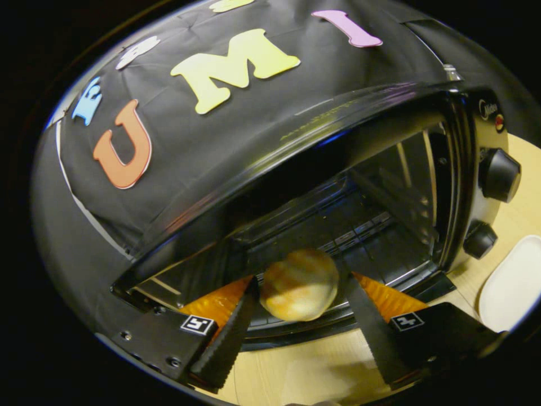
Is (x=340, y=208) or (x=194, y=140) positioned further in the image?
(x=194, y=140)

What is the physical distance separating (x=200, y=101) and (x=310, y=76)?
32.8 cm

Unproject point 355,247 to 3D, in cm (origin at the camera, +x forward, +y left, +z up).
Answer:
(19.9, -10.5, -6.3)

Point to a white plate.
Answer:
[514, 282]

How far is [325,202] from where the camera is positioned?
0.286m

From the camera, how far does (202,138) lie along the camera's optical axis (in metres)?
0.460

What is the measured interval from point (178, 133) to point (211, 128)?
0.103 metres

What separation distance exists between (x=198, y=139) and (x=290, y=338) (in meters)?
0.540

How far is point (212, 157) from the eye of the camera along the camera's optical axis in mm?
480

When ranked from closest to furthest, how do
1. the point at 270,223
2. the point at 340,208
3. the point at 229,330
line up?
the point at 229,330 < the point at 340,208 < the point at 270,223

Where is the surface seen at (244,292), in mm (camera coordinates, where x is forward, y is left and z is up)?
(119, 22, -75)

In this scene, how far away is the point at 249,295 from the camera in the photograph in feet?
0.398

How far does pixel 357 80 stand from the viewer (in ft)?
1.227

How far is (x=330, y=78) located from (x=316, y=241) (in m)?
0.502

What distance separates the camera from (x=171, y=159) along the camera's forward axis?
1.551 ft

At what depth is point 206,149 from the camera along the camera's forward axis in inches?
18.59

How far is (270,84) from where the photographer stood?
1.332 feet

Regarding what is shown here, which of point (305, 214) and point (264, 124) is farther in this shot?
point (264, 124)
